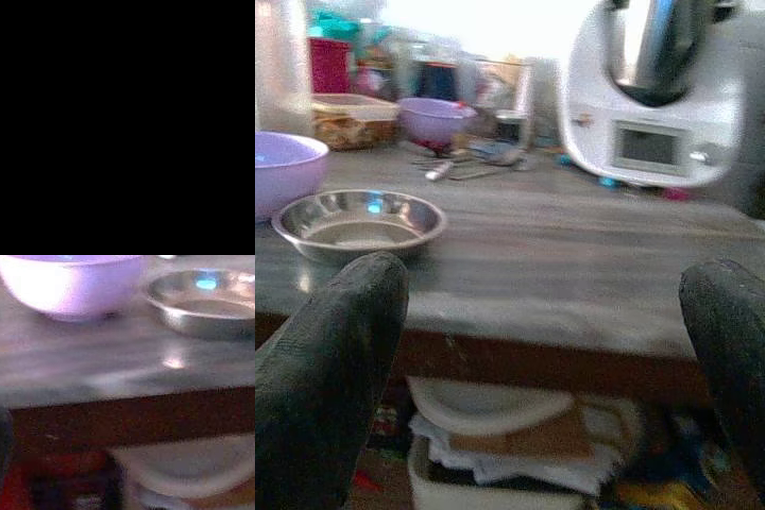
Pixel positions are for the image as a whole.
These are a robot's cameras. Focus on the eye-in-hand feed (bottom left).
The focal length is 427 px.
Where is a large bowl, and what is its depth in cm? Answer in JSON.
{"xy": [72, 268], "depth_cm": 31.1}
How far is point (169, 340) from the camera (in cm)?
34.8
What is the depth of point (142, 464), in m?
0.84
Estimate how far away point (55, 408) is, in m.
0.28
